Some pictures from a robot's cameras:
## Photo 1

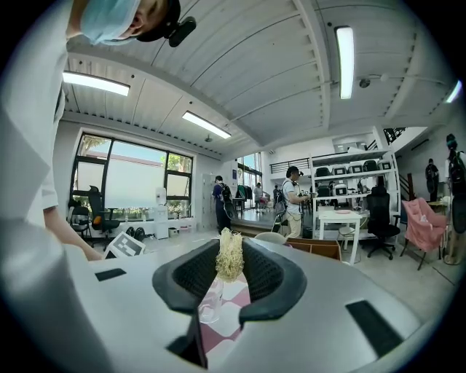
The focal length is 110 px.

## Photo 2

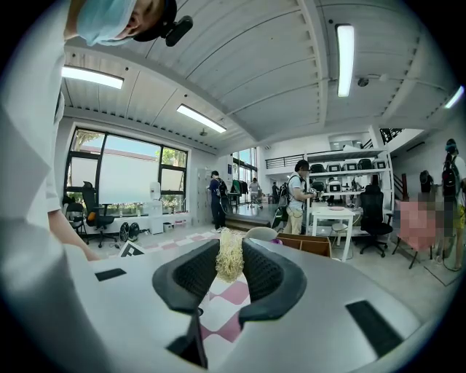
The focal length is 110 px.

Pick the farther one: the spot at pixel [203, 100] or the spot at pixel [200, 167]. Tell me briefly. The farther one is the spot at pixel [200, 167].
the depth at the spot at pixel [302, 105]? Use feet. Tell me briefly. 6.1 feet or so.
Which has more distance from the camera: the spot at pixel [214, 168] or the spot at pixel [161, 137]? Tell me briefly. The spot at pixel [214, 168] is further away.
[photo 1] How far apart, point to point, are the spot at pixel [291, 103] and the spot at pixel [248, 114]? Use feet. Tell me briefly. Approximately 3.2 feet.
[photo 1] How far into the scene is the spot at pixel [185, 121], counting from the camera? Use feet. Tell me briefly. About 7.7 feet.
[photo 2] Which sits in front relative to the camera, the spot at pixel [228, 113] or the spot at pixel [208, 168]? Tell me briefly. The spot at pixel [228, 113] is closer.
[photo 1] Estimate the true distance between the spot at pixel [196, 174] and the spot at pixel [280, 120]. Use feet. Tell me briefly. About 9.9 feet, straight-line.
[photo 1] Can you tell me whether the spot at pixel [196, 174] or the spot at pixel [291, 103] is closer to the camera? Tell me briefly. The spot at pixel [291, 103] sits closer.
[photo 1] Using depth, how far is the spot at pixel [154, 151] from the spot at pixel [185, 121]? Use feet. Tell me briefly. ~4.9 feet
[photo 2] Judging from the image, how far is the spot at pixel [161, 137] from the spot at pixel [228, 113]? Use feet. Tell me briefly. roughly 7.0 feet
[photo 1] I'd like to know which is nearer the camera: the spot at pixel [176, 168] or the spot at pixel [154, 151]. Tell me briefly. The spot at pixel [154, 151] is closer.
